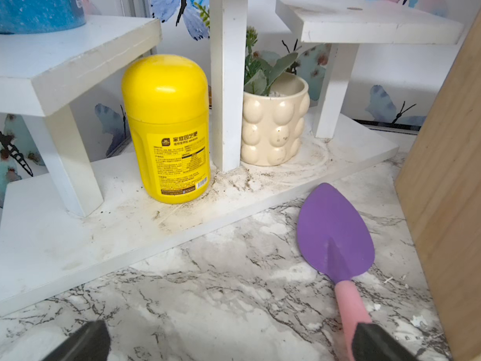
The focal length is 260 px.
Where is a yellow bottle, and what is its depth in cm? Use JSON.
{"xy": [165, 86], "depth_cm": 20.1}
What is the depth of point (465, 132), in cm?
21.4
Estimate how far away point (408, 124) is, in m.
0.480
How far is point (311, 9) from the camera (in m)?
0.282
